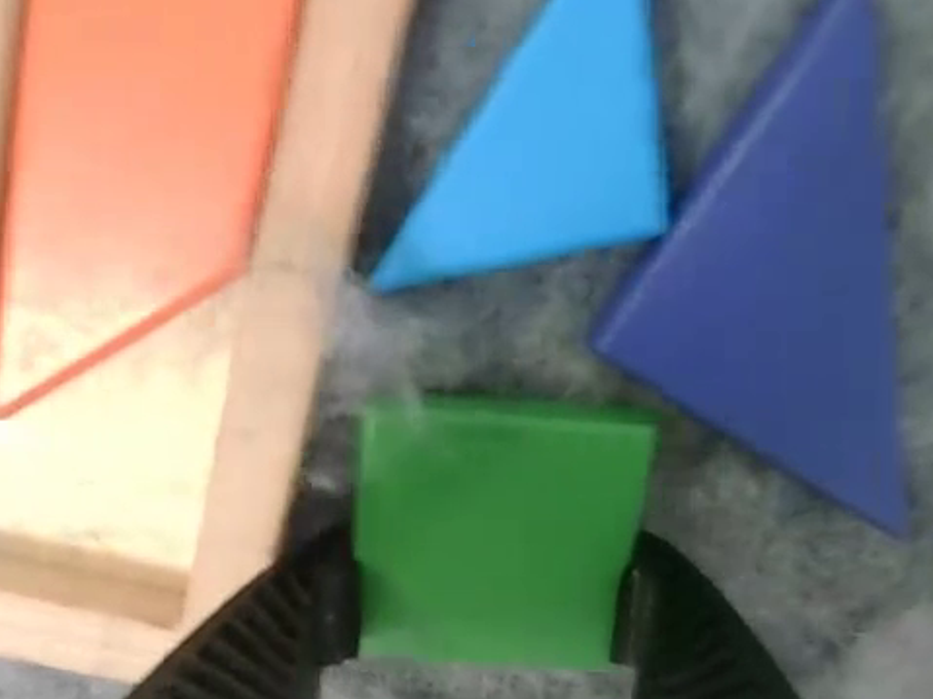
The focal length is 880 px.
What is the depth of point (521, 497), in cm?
10.8
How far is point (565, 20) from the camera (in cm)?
9.0
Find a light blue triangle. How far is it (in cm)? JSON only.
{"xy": [554, 139], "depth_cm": 9.3}
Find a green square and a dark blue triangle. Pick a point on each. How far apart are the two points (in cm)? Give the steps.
Green square: at (505, 532), depth ≈ 11.0 cm
Dark blue triangle: at (778, 324), depth ≈ 10.0 cm
Gap in the image plane ≈ 3.9 cm
Depth gap = 11.0 - 10.0 = 1.0 cm
Total distance = √(gap in the image plane² + depth gap²) = √(3.9² + 1.0²) = 4.0 cm
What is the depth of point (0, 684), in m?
0.126
